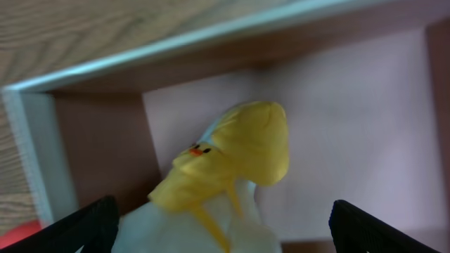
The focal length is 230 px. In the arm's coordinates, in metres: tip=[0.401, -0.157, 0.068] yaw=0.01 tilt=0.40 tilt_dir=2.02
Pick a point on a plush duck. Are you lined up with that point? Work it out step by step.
Plush duck: pixel (199, 218)
Spot straight below the gripper: (228, 196)
Offset right in the picture ≈ -0.011 m
Offset up in the picture ≈ -0.007 m
Picture right, in the arm's axes = (cos(yaw), sin(yaw)) = (cos(0.01), sin(0.01)) = (1.000, 0.010)
Picture up, in the arm's axes = (-sin(yaw), cos(yaw)) = (-0.010, 1.000)
Move = offset right × picture right + offset up × picture up = -0.011 × (1.000, 0.010) + (-0.007) × (-0.010, 1.000) = (-0.011, -0.007) m
Target = tip + move = (0.401, -0.157) + (-0.011, -0.007) = (0.390, -0.164) m
Length of the move = √((-0.011)² + (-0.007)²) = 0.013 m
Lined up (within 0.02 m)? 0.013 < 0.02, so yes
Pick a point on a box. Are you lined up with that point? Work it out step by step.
Box: pixel (341, 58)
Spot straight below the gripper: (228, 196)
Offset right in the picture ≈ 0.063 m
Offset up in the picture ≈ 0.073 m
Picture right, in the arm's axes = (cos(yaw), sin(yaw)) = (cos(0.01), sin(0.01)) = (1.000, 0.010)
Picture up, in the arm's axes = (-sin(yaw), cos(yaw)) = (-0.010, 1.000)
Move = offset right × picture right + offset up × picture up = 0.063 × (1.000, 0.010) + 0.073 × (-0.010, 1.000) = (0.062, 0.074) m
Target = tip + move = (0.401, -0.157) + (0.062, 0.074) = (0.463, -0.083) m
Length of the move = √(0.062² + 0.074²) = 0.097 m
Lined up (within 0.02 m)? 0.097 ≥ 0.02, so no
